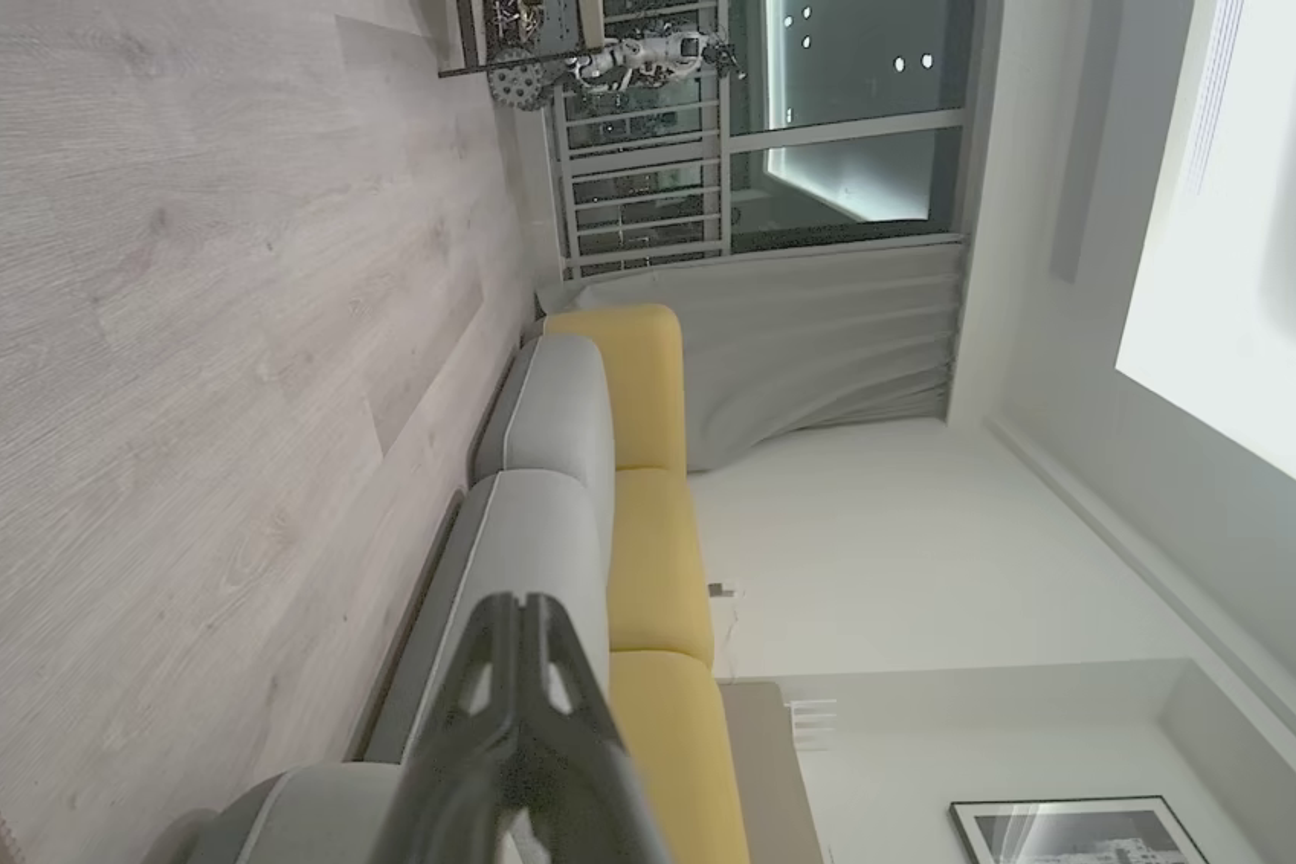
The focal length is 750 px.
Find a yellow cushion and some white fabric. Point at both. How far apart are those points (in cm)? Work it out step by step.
Yellow cushion: pixel (635, 330), depth ≈ 305.3 cm
White fabric: pixel (818, 330), depth ≈ 383.9 cm
Difference in the image plane ≈ 107.2 cm
Depth difference = 383.9 - 305.3 = 78.6 cm
Distance = sqrt(difference in the image plane^2 + depth difference^2) = sqrt(107.2^2 + 78.6^2) = 132.9 cm
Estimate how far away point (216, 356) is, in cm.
90.2
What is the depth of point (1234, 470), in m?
2.50
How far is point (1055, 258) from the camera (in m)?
3.55
